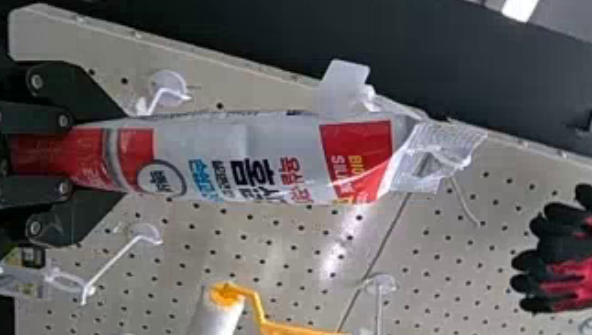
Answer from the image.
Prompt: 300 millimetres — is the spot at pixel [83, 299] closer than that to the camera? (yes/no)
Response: no

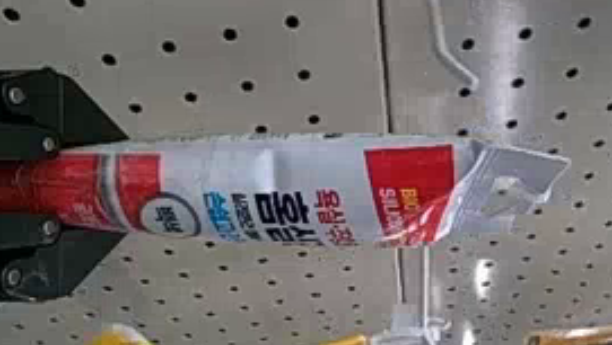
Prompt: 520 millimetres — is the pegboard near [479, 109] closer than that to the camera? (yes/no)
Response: yes

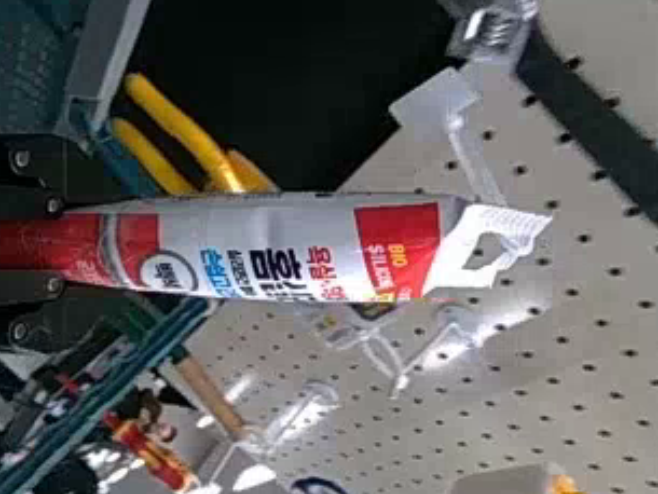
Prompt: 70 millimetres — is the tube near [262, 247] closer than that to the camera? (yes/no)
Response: no

